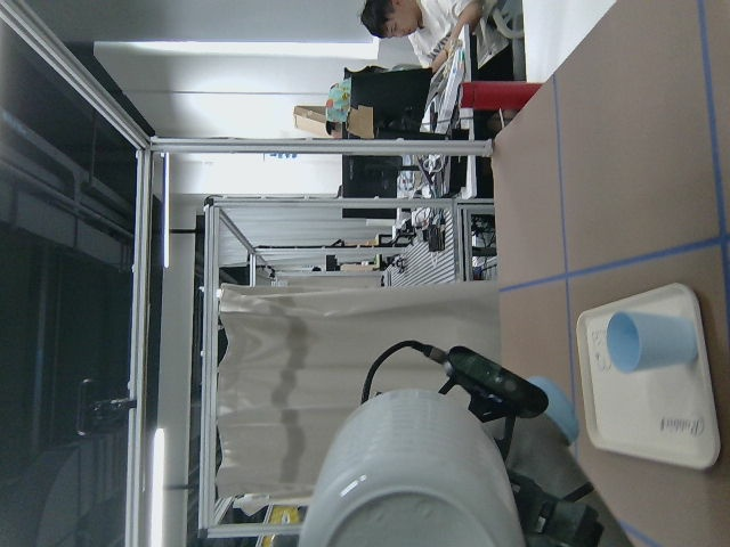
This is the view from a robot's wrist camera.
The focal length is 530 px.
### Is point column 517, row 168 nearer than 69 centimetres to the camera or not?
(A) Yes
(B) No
B

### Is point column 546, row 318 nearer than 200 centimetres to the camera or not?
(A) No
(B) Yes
B

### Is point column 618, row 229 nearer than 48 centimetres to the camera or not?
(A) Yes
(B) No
B

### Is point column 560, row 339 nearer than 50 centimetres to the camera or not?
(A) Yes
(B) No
B

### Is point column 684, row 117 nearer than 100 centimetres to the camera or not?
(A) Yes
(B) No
A

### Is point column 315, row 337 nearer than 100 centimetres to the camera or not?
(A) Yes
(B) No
B

